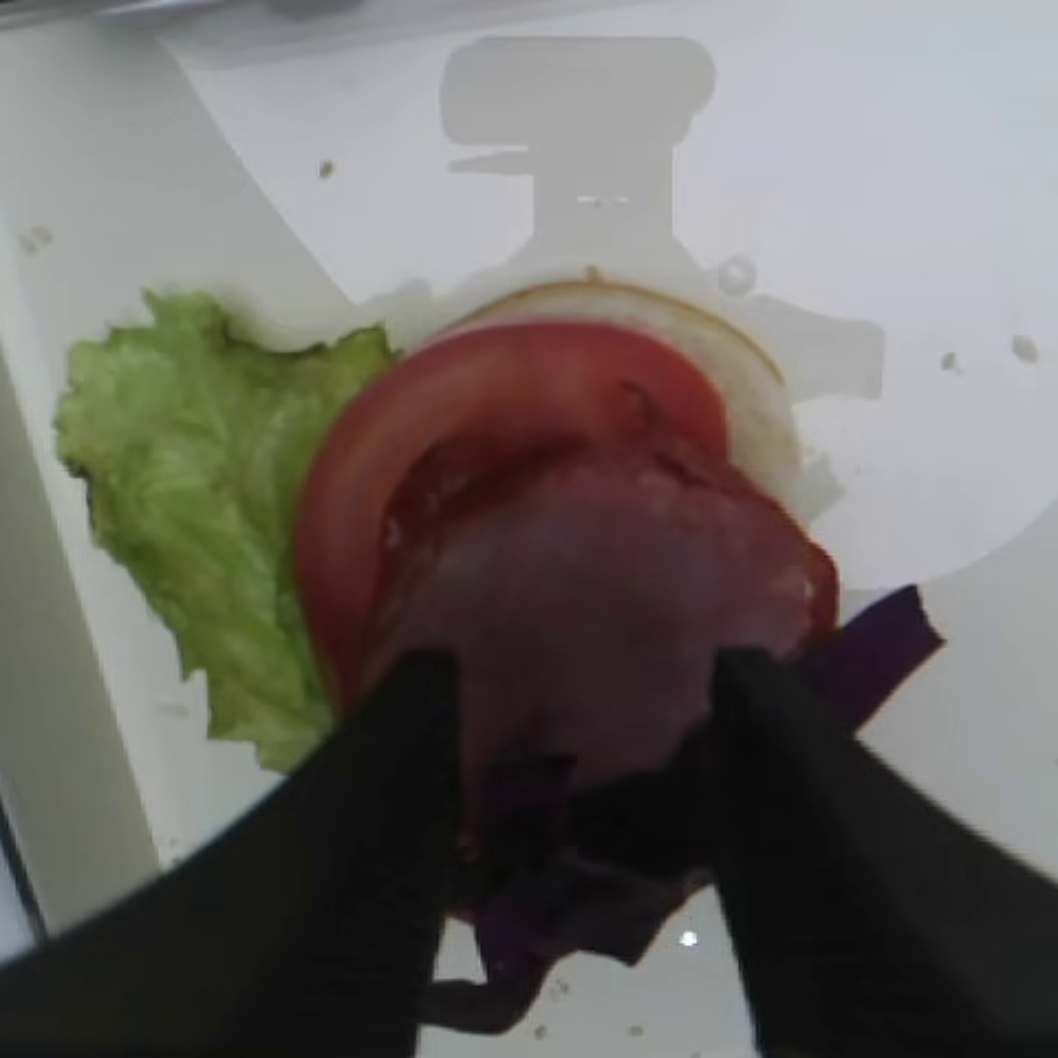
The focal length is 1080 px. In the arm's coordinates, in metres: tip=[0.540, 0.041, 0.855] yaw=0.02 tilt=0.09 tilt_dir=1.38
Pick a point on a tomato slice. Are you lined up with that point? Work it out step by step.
Tomato slice: at (402, 441)
Spot straight below the gripper: (584, 654)
Offset right in the image ≈ -0.023 m
Offset up in the image ≈ 0.025 m
Image right, in the arm's axes = (cos(yaw), sin(yaw)) = (cos(0.02), sin(0.02)) = (1.000, 0.020)
Image up, in the arm's axes = (-sin(yaw), cos(yaw)) = (-0.020, 1.000)
Move = offset right * image right + offset up * image up = -0.023 * (1.000, 0.020) + 0.025 * (-0.020, 1.000) = (-0.024, 0.025) m
Goal = tip + move = (0.540, 0.041) + (-0.024, 0.025) = (0.516, 0.066) m
Length of the move = sqrt((-0.024)^2 + 0.025^2) = 0.035 m
Lined up (within 0.02 m)? 0.035 >= 0.02, so no
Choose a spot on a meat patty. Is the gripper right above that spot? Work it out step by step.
Meat patty: at (624, 583)
Spot straight below the gripper: (584, 654)
Offset right in the image ≈ 0.005 m
Offset up in the image ≈ 0.009 m
Image right, in the arm's axes = (cos(yaw), sin(yaw)) = (cos(0.02), sin(0.02)) = (1.000, 0.020)
Image up, in the arm's axes = (-sin(yaw), cos(yaw)) = (-0.020, 1.000)
Move = offset right * image right + offset up * image up = 0.005 * (1.000, 0.020) + 0.009 * (-0.020, 1.000) = (0.005, 0.009) m
Goal = tip + move = (0.540, 0.041) + (0.005, 0.009) = (0.545, 0.050) m
Length of the move = sqrt(0.005^2 + 0.009^2) = 0.010 m
Lined up (within 0.02 m)? 0.010 < 0.02, so yes
